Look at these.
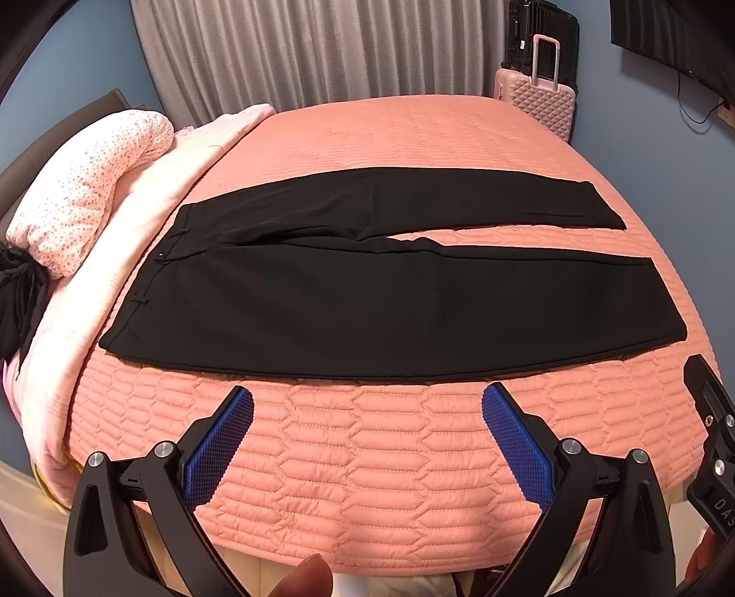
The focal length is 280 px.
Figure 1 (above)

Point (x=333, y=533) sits 0.170 m from the camera.
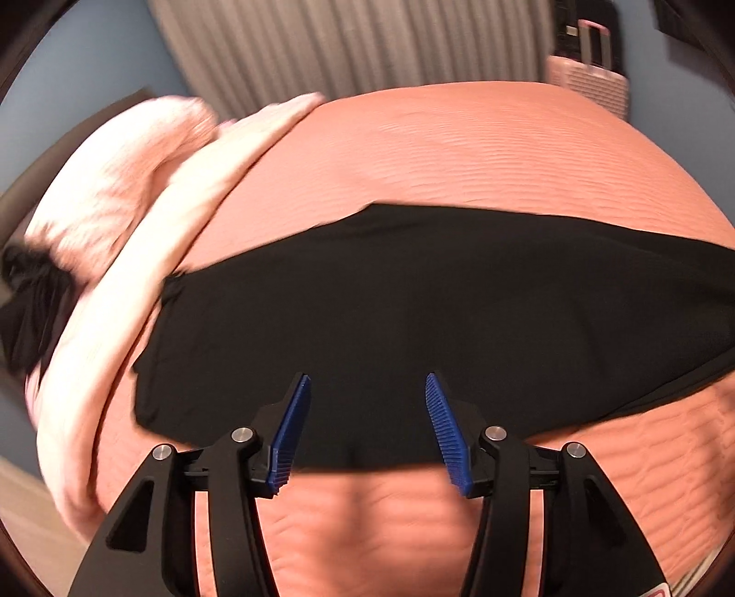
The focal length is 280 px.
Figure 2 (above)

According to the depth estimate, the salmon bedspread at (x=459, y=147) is 0.387 m from the camera.
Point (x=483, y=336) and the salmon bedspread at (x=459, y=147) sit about 0.353 m from each other.
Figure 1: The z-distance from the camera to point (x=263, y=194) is 0.465 m.
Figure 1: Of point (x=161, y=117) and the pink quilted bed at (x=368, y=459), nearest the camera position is the pink quilted bed at (x=368, y=459).
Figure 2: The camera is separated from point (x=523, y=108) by 0.484 m.
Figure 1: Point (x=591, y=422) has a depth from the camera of 0.182 m.
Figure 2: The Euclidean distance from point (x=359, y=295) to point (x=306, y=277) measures 0.060 m.
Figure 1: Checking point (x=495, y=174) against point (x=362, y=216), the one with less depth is point (x=362, y=216).
